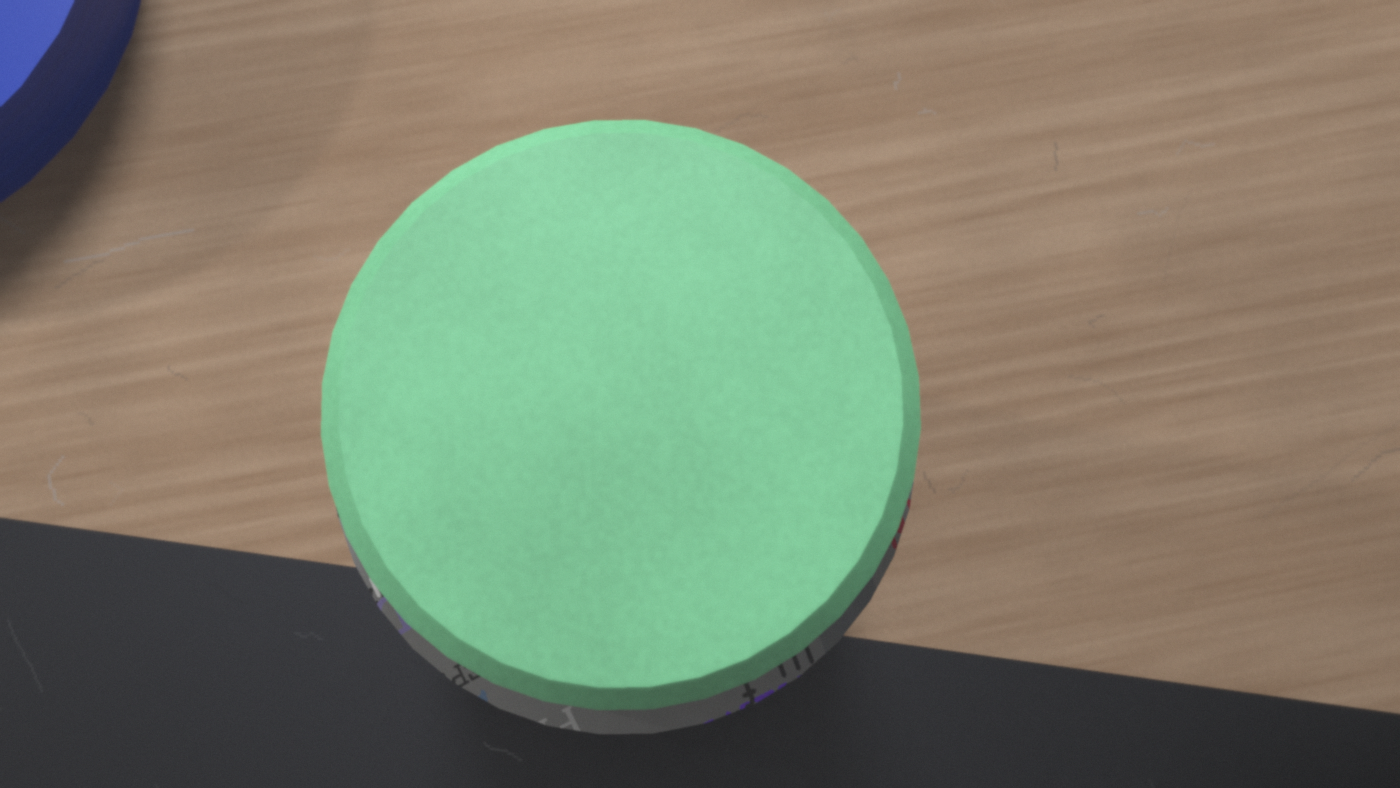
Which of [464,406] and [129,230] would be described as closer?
[464,406]

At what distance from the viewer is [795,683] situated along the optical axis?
0.887 feet

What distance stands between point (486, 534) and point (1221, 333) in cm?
16.7

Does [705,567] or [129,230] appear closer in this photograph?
[705,567]

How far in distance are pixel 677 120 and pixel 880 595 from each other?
0.086 meters

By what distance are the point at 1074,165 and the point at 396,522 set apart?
6.61 inches

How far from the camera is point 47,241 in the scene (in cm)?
27.9

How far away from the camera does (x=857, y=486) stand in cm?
15.8

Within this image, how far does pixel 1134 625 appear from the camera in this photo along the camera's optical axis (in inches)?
10.79

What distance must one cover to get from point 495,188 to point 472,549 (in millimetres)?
35

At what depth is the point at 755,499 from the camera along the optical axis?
15.8cm

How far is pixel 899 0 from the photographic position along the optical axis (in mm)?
292

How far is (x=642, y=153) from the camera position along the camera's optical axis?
0.163 m

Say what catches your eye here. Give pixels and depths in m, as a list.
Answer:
- jar [621,426]: 0.158 m

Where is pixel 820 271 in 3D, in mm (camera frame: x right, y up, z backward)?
(11, 12, -162)

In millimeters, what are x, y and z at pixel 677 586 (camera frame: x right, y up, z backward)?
(-2, -18, -156)

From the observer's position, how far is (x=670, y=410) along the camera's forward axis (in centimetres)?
15.9
